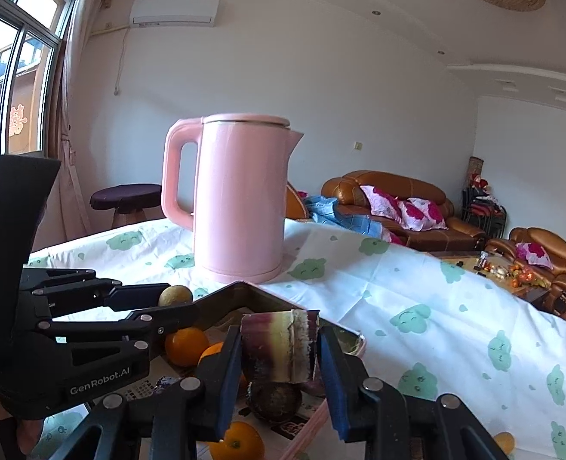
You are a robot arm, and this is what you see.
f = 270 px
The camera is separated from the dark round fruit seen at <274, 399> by 0.15 metres.
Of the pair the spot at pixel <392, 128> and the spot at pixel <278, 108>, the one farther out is the spot at pixel <392, 128>.
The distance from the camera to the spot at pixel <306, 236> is 0.46 metres.
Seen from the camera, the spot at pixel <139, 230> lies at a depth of 0.43 metres.
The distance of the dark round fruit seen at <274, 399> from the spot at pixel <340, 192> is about 2.50 metres.
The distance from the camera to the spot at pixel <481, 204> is 3.09 metres.
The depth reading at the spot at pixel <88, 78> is 1.62 metres.
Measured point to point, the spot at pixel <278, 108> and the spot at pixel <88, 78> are 1.89 metres apart.
